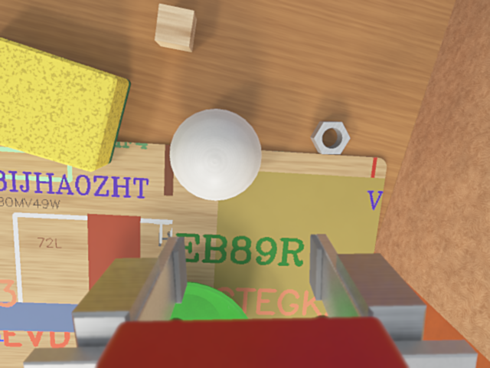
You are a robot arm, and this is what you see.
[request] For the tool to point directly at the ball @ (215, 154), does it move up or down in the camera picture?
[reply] Up.
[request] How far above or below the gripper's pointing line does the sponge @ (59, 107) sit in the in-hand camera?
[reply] 6 cm up.
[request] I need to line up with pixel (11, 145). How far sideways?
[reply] 16 cm left.
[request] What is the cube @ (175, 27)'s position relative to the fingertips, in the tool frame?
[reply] 5 cm left; 12 cm up; 13 cm forward.
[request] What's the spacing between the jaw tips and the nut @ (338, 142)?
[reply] Around 17 cm.
